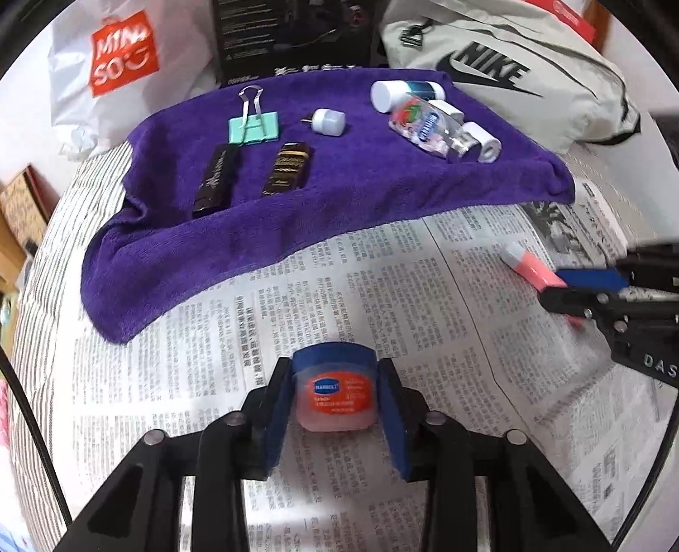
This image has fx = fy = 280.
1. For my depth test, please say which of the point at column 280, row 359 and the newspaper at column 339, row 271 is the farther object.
the newspaper at column 339, row 271
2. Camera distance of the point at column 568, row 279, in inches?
5.5 inches
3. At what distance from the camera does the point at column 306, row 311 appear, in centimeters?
14.0 centimeters
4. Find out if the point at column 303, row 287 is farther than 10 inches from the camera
no
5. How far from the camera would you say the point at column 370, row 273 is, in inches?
6.0 inches
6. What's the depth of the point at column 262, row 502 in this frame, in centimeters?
8.5 centimeters
